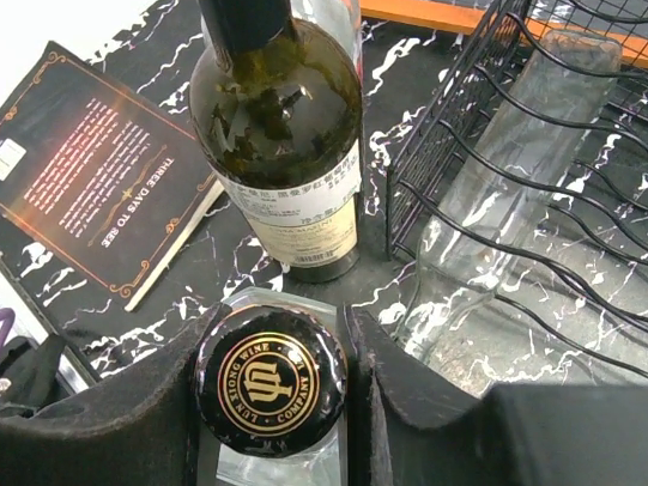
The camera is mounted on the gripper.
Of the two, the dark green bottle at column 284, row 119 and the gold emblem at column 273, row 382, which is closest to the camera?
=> The gold emblem.
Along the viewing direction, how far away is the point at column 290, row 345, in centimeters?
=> 9.7 centimeters.
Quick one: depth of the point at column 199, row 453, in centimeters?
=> 10.2 centimeters.
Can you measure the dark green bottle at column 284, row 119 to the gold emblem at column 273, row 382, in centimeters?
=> 12.2 centimeters.
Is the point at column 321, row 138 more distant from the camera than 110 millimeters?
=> Yes.
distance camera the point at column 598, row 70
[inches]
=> 13.9 inches.
